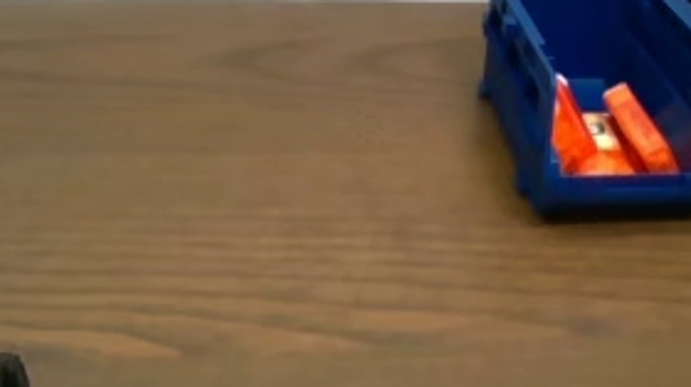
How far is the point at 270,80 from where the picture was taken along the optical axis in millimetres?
516

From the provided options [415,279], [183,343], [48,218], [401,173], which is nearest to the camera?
[183,343]

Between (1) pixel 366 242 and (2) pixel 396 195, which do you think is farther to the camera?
(2) pixel 396 195

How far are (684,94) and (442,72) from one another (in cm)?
16.8

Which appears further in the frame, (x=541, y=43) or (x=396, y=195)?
(x=396, y=195)

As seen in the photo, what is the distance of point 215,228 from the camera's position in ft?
1.302

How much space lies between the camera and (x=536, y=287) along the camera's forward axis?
365mm

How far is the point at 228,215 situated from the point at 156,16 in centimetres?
24.6

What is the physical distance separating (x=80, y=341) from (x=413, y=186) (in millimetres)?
180

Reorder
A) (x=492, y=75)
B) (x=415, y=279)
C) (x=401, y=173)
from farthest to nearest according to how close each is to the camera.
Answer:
1. (x=492, y=75)
2. (x=401, y=173)
3. (x=415, y=279)

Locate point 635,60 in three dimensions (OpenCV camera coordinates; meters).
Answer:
(0.175, -0.080, 0.466)

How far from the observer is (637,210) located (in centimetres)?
40.2

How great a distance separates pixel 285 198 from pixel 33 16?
287 millimetres

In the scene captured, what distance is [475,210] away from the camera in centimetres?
41.1

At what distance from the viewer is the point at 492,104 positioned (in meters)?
0.496

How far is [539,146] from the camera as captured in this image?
392mm

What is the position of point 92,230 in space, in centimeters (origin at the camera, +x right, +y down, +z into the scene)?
(-12.0, 1.7, 39.4)

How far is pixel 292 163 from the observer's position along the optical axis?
441 mm

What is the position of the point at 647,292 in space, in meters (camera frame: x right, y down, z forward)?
(0.139, 0.045, 0.363)

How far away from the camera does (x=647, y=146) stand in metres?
0.404

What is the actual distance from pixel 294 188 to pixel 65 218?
11.2cm

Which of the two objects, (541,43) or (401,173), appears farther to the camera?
(401,173)

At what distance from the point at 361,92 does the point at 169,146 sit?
0.125m
